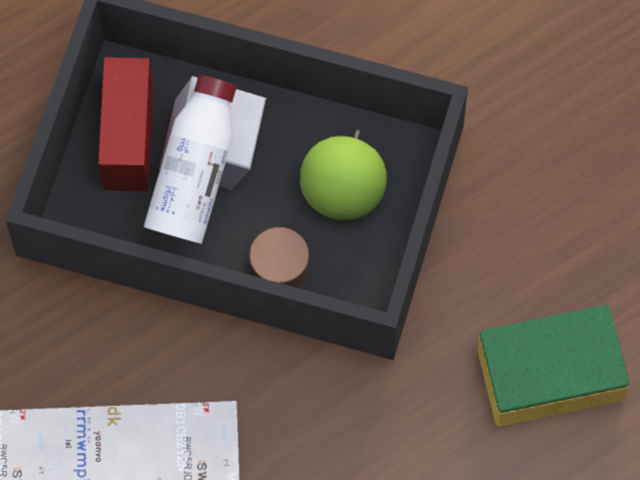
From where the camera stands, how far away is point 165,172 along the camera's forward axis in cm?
210.6

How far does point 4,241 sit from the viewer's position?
2194 mm

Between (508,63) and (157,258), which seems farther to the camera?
(508,63)

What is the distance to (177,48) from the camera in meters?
2.22

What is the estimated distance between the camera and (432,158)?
221.4 centimetres

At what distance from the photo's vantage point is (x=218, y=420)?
2124 mm

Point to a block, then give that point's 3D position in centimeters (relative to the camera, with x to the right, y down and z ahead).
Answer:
[126, 124], at (-14.6, -8.7, 216.7)

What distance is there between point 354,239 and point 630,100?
245mm

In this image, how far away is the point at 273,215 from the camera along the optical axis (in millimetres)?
2197

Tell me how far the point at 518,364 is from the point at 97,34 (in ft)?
1.38

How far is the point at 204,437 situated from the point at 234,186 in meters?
0.20

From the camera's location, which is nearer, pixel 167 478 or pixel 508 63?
pixel 167 478

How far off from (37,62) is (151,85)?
0.322 feet

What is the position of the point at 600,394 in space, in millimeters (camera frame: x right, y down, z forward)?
(207, 114, 2116)

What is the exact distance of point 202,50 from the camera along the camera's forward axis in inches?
87.14

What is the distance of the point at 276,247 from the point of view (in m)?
2.16

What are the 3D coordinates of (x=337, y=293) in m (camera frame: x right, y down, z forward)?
(0.013, 0.041, 2.175)

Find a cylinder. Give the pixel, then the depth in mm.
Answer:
(280, 257), 2159 mm
